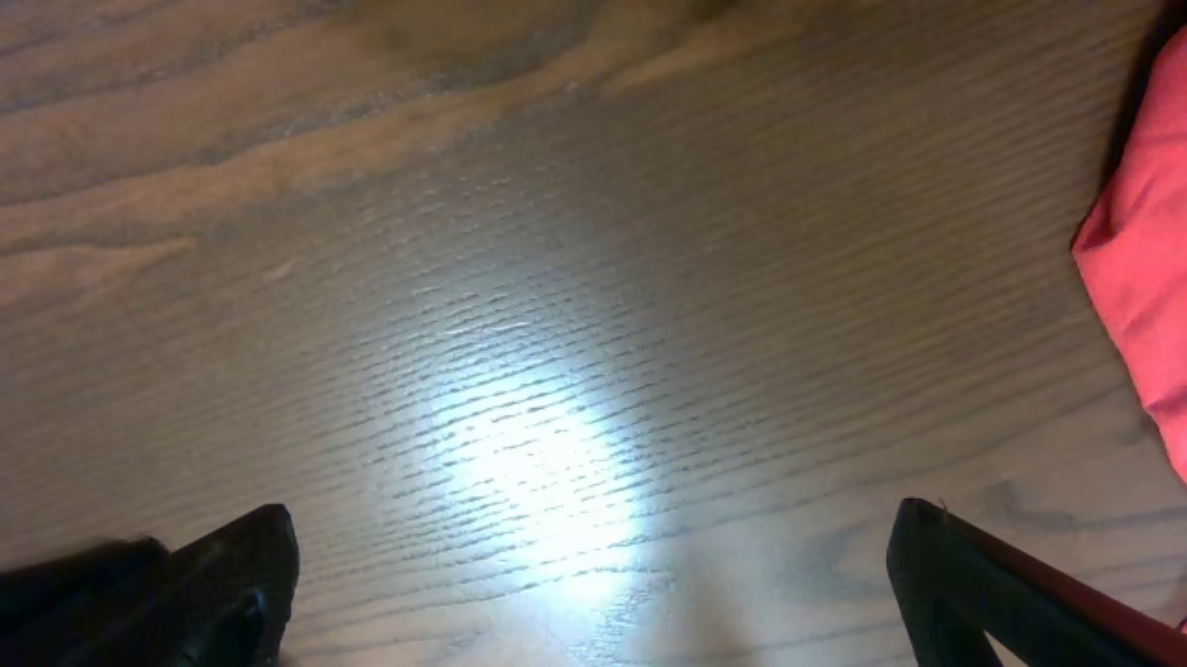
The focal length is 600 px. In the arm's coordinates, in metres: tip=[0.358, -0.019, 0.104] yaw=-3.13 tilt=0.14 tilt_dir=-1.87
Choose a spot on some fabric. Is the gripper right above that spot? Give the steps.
Fabric: pixel (1132, 239)
Where the gripper would land: (575, 333)
Gap right in the picture: about 0.180 m
Gap up in the picture: about 0.034 m
Picture right, in the arm's axes = (cos(yaw), sin(yaw)) = (cos(-3.13), sin(-3.13)) = (-1.000, -0.012)
Picture up, in the arm's axes = (-sin(yaw), cos(yaw)) = (0.012, -1.000)
Move = gap right * picture right + gap up * picture up = 0.180 * (-1.000, -0.012) + 0.034 * (0.012, -1.000) = (-0.180, -0.036) m
New position = tip + move = (0.358, -0.019) + (-0.180, -0.036) = (0.178, -0.055) m
Distance to move = sqrt((-0.180)^2 + (-0.036)^2) = 0.184 m
Lined up (within 0.02 m)? 0.184 >= 0.02, so no
